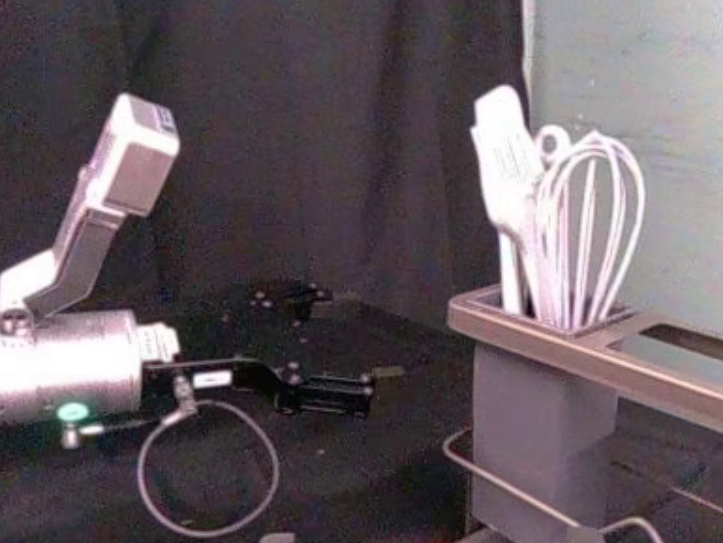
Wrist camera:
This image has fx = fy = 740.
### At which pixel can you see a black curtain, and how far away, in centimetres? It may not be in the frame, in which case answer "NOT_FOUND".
<308, 59>, 86.9 cm

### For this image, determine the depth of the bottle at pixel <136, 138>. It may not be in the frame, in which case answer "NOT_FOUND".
NOT_FOUND

